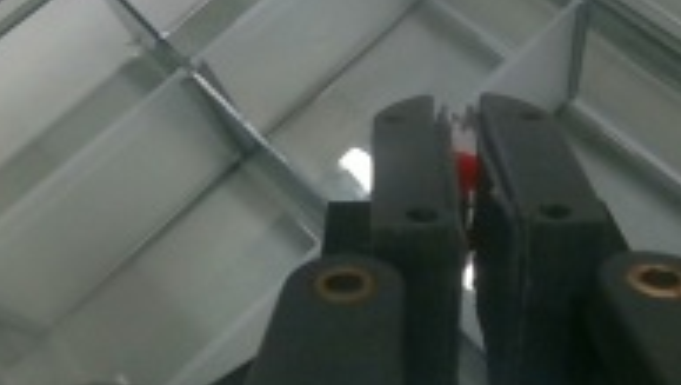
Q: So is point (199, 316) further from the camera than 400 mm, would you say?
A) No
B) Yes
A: A
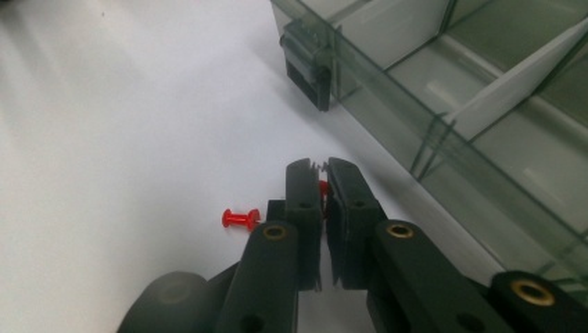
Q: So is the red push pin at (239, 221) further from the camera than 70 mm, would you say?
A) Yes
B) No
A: A
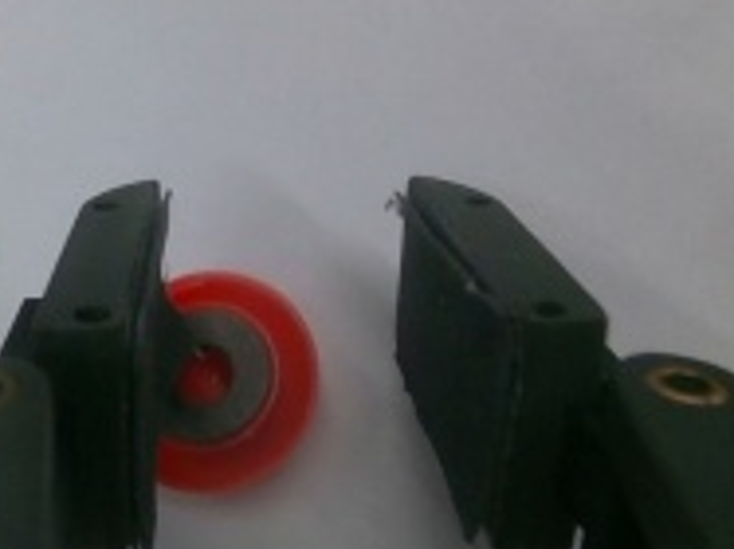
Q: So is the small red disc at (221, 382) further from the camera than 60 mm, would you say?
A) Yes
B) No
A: A
